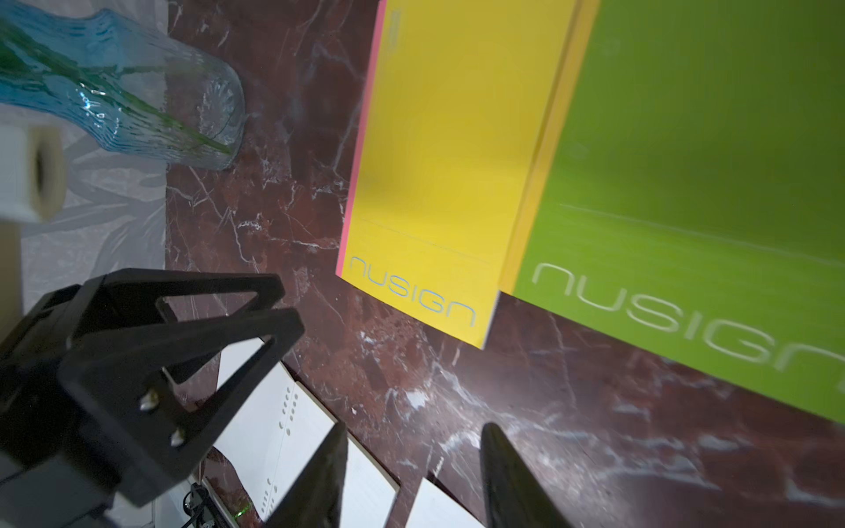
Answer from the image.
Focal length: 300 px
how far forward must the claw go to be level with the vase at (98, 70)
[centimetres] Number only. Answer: 24.5
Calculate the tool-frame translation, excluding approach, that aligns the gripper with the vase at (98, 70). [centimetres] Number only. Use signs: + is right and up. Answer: -28.5, 11.5
